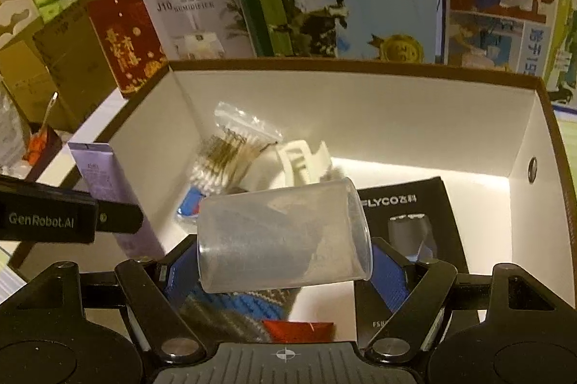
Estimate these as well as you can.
Euclidean distance the black packet at pixel (x=412, y=216) to the purple packet at pixel (x=99, y=168) = 213 millimeters
more distant: the black packet at pixel (x=412, y=216) or the translucent plastic cup at pixel (x=305, y=235) = the black packet
true width of the translucent plastic cup at pixel (x=305, y=235) = 38 millimeters
lens-to-purple packet at pixel (x=99, y=168) distance = 200 millimeters
the translucent plastic cup at pixel (x=305, y=235) len = 64 millimeters
